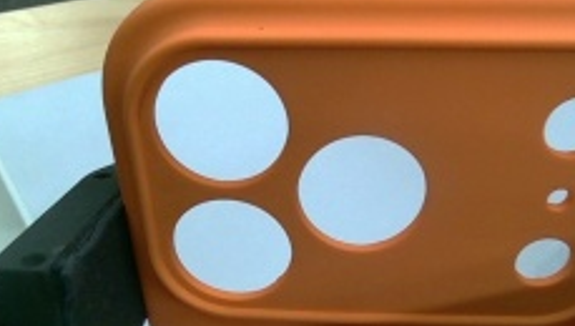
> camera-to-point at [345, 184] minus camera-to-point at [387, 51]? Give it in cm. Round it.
35
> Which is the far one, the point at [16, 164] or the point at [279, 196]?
point at [16, 164]
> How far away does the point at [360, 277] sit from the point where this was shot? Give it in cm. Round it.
8
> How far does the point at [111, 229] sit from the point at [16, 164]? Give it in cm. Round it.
31
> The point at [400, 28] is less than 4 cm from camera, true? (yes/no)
No.
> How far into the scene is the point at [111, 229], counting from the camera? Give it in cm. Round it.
8
